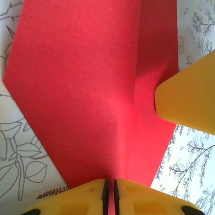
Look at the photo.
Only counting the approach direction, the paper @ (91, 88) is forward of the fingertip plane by 0.5 in.
